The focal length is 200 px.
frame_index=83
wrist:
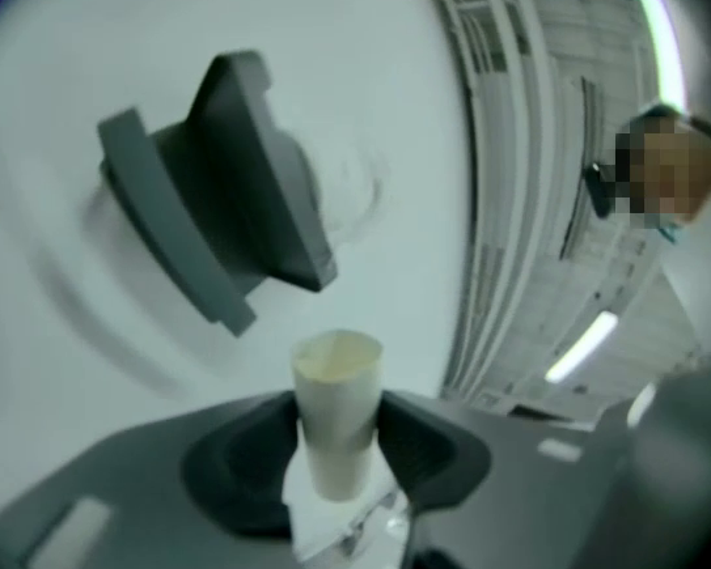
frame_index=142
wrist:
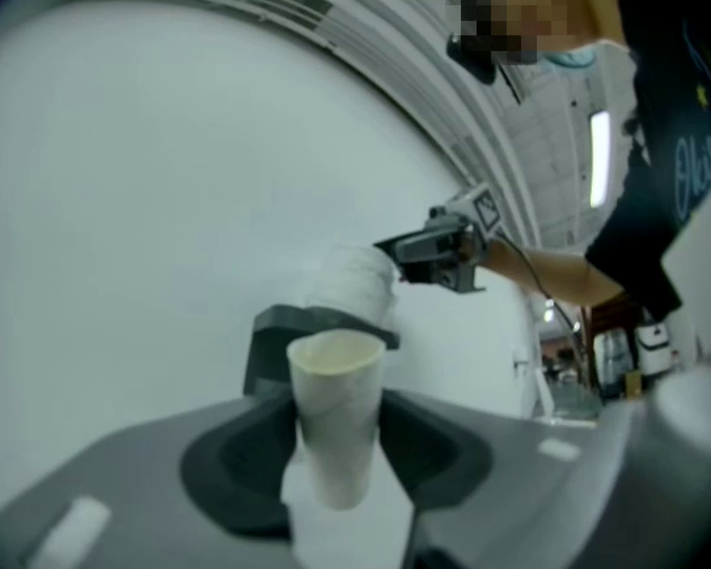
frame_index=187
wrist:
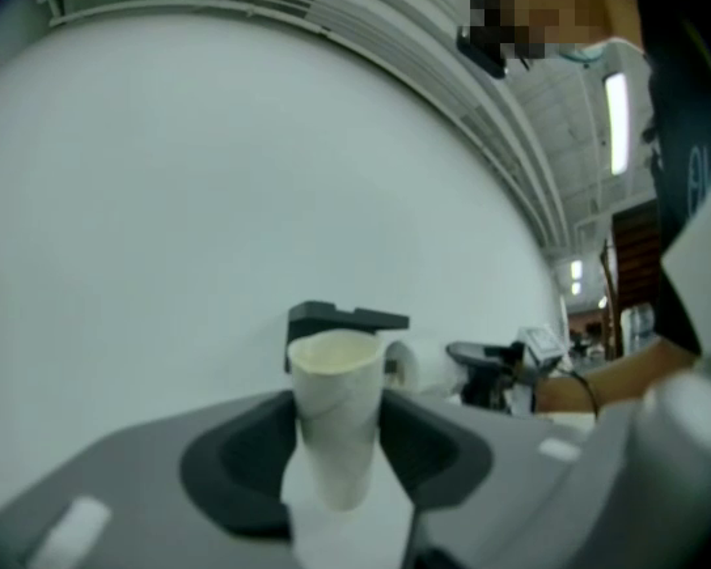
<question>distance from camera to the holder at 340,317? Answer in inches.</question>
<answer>Around 9.1 inches.</answer>
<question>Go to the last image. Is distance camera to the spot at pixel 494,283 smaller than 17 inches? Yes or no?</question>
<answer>No.</answer>
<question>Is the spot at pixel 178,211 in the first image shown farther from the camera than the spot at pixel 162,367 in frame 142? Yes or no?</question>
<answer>No.</answer>
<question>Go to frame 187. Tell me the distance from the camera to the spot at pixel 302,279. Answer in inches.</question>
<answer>Around 12.5 inches.</answer>
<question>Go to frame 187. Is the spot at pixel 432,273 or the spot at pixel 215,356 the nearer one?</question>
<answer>The spot at pixel 215,356.</answer>
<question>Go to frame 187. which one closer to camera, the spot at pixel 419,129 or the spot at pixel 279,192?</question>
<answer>The spot at pixel 279,192.</answer>
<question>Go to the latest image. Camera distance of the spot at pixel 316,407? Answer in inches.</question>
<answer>Around 3.4 inches.</answer>
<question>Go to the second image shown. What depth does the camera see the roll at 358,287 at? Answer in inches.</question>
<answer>Around 8.8 inches.</answer>
